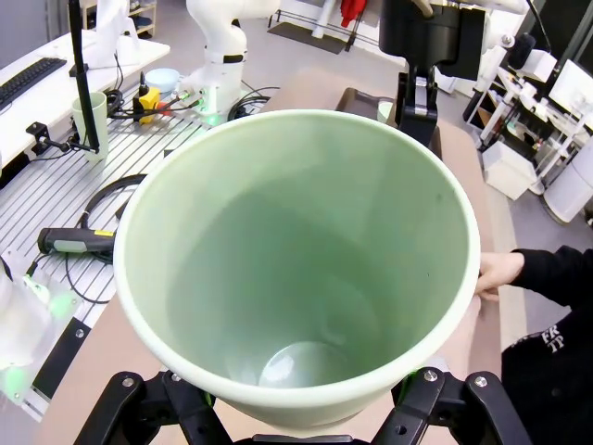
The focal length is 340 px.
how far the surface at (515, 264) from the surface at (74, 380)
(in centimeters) 65.9 centimeters
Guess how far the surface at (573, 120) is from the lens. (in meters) 2.321 meters
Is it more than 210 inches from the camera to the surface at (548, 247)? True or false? false
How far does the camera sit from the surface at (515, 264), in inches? 18.7 inches
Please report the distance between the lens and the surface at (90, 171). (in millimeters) 693 millimeters
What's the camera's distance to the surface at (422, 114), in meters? 0.225 meters
